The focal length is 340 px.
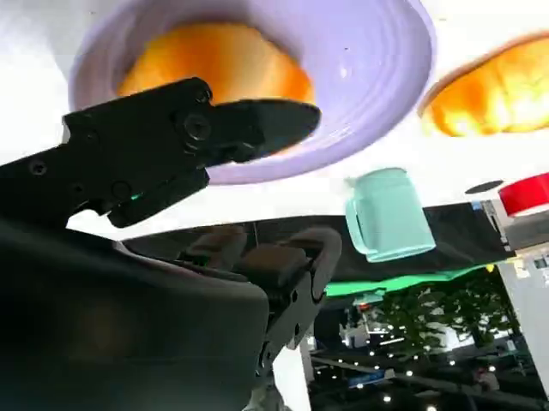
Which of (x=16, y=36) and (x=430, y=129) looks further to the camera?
(x=430, y=129)

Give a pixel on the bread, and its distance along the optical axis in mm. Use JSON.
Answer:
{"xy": [214, 60], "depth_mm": 149}

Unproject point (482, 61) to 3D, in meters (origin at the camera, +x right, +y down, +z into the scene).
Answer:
(0.140, -0.100, 0.223)

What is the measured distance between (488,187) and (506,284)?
1.983 meters

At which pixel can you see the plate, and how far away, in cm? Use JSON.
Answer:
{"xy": [377, 76], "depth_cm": 21.2}

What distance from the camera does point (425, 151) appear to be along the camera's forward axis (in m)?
0.355

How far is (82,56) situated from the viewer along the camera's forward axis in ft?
0.541

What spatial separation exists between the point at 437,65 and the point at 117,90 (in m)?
0.201

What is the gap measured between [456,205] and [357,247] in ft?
2.283

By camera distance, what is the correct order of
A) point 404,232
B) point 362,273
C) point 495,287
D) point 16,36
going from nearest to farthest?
point 16,36 → point 404,232 → point 362,273 → point 495,287

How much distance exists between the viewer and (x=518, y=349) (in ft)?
12.134

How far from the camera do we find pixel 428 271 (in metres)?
0.882

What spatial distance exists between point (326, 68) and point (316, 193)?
24.2 centimetres

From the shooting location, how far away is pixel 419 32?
16.2 cm

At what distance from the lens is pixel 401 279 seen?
0.919m

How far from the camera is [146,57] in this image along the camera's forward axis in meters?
0.162

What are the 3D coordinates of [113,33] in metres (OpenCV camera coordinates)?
(-0.076, -0.083, 0.157)

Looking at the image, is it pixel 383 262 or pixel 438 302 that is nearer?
pixel 383 262

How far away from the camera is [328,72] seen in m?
0.205
